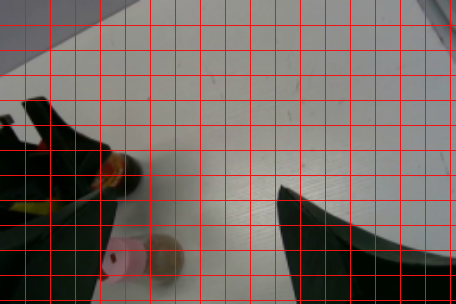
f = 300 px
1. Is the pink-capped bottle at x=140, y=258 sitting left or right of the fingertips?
left
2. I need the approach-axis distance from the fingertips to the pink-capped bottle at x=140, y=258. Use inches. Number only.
1.6
